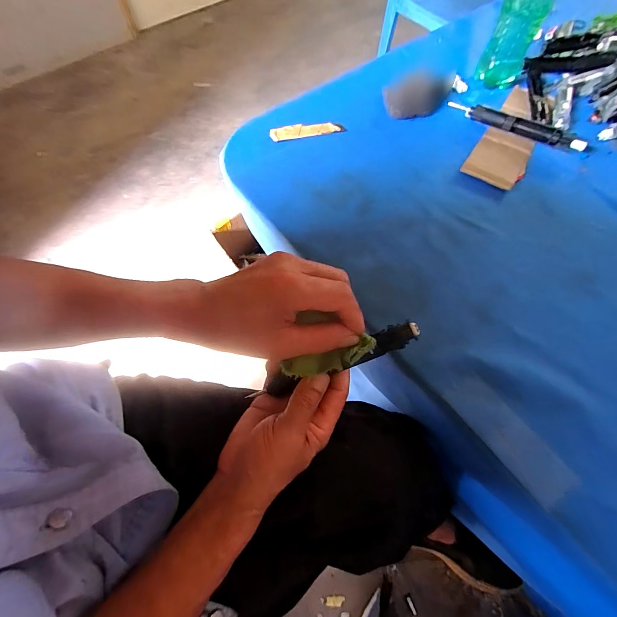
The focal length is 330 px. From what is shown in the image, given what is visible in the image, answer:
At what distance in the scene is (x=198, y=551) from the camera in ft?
0.797

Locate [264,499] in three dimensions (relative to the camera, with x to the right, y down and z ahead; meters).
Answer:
(-0.035, 0.153, 0.262)

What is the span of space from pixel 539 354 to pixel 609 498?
0.411 ft

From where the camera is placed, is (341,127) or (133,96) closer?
(341,127)

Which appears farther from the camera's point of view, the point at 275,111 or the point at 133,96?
the point at 133,96

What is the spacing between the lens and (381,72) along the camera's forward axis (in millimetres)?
517

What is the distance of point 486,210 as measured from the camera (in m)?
0.407

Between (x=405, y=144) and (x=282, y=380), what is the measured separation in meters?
0.380

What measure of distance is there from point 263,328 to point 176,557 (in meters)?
0.182

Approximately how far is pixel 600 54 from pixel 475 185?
0.343 m

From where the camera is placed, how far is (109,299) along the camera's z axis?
25.8 cm

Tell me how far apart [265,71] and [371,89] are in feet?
4.714

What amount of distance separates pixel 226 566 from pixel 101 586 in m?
0.101

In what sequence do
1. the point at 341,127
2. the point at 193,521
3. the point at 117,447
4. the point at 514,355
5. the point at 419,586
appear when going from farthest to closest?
the point at 419,586
the point at 341,127
the point at 514,355
the point at 117,447
the point at 193,521

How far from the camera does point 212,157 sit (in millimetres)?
1364

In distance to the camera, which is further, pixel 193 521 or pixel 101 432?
pixel 101 432

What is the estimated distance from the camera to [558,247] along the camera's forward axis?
383 mm

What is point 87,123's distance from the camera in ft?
4.804

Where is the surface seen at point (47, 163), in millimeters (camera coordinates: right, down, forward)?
(-1088, -602, 1365)

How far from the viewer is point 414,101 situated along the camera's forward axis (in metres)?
0.492

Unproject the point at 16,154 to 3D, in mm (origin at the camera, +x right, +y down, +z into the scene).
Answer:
(-1214, -643, 1365)

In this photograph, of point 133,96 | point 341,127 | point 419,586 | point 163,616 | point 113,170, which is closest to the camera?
point 163,616

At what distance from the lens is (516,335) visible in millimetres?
335
